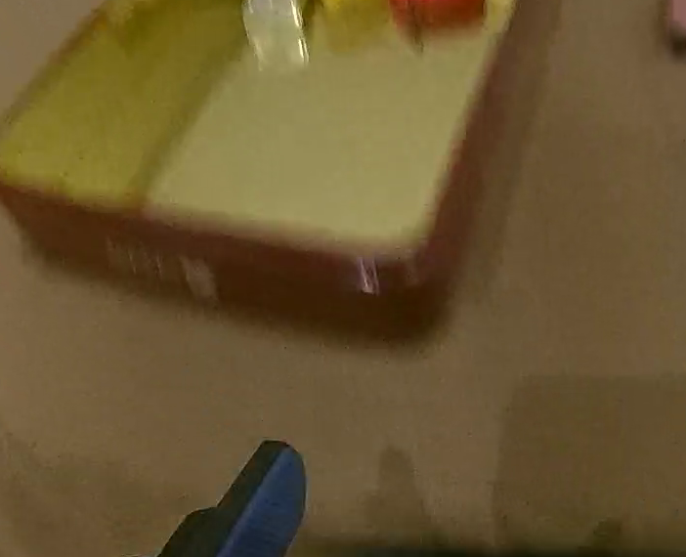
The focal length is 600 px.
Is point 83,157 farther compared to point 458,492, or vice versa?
point 83,157

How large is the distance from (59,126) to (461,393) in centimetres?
20.1

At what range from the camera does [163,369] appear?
210 millimetres

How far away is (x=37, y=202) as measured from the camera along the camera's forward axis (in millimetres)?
203

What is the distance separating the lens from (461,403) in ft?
0.604

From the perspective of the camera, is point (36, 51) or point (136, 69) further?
point (36, 51)

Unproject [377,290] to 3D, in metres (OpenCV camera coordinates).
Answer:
(0.010, 0.004, 0.175)

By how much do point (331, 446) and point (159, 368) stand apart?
2.79 inches

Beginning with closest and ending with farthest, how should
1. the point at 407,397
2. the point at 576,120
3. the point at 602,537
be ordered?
1. the point at 602,537
2. the point at 407,397
3. the point at 576,120

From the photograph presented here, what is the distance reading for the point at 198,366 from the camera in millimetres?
208

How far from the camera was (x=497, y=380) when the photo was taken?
0.607ft

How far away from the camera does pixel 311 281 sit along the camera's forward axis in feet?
0.593

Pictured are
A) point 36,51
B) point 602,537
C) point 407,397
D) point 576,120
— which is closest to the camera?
point 602,537

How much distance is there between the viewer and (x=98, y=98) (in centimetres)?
25.6

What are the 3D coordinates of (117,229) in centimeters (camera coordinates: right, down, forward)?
(-7.8, -1.6, 19.6)

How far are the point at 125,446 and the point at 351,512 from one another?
3.35 inches

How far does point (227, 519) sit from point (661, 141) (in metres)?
0.219

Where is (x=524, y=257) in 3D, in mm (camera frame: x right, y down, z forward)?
(64, -8, 205)

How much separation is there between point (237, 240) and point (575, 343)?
112mm

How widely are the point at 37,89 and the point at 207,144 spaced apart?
8.4 cm

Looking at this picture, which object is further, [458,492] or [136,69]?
[136,69]

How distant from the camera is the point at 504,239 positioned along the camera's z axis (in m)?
0.209

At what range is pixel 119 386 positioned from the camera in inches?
8.30
